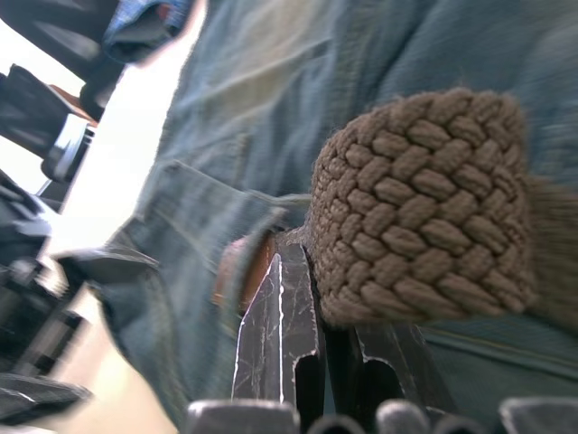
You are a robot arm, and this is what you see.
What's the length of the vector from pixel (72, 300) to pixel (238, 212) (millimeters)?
Approximately 115 mm.
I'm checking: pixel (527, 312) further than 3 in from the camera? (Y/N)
Y.
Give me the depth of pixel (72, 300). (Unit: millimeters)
Approximately 213 mm.
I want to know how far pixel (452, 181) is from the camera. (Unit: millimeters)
Approximately 55 mm.
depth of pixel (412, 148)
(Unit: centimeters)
Approximately 5.7 cm.
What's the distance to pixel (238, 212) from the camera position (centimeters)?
Approximately 20.5 cm.
